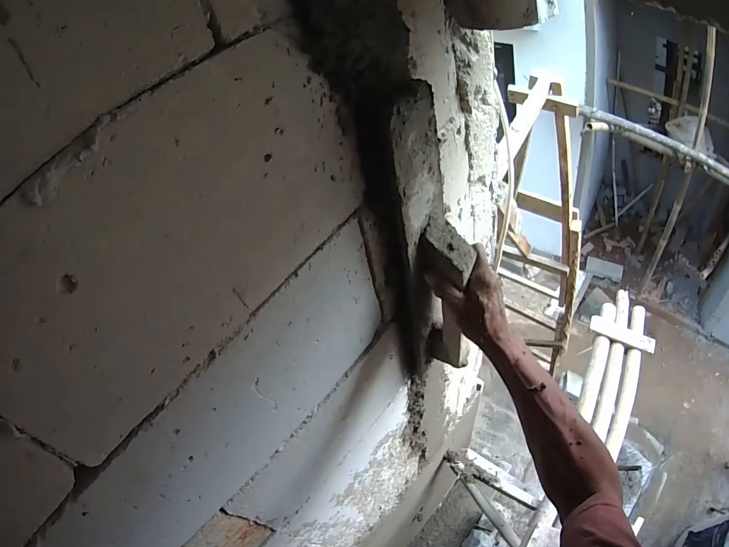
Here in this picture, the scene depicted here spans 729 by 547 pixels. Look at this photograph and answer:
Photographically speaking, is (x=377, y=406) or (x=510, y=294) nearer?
(x=377, y=406)

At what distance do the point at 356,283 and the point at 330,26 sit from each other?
0.897 feet

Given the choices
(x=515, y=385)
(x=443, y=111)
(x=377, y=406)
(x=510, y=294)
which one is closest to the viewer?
(x=515, y=385)

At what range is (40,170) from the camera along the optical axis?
6.04 inches

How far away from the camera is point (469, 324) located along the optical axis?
1.490 feet

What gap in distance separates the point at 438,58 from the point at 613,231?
16.962 ft

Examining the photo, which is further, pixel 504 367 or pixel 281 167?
pixel 504 367

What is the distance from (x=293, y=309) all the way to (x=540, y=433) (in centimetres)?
30.8

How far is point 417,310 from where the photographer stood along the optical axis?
1.729 ft

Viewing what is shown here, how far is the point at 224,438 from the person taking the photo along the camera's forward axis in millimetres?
357

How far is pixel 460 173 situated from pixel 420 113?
21.9 centimetres

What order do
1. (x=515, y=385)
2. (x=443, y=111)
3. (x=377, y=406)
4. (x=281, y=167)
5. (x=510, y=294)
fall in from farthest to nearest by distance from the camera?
(x=510, y=294) > (x=377, y=406) > (x=443, y=111) > (x=515, y=385) > (x=281, y=167)

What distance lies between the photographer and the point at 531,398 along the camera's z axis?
40.1cm

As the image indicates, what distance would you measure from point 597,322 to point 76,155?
6.182ft

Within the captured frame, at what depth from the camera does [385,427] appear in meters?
0.721

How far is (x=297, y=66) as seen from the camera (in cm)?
27.1

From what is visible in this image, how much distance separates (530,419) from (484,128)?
1.410 ft

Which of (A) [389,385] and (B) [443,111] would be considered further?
(A) [389,385]

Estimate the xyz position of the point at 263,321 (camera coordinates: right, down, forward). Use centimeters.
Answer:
(-9.0, 4.3, 34.3)

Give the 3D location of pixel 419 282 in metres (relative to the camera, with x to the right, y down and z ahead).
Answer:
(0.069, 0.012, 0.486)

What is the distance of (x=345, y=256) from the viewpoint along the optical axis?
1.330 feet

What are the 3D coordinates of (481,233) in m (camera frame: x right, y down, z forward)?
(0.229, -0.077, 0.738)

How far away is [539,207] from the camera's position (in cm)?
183.0
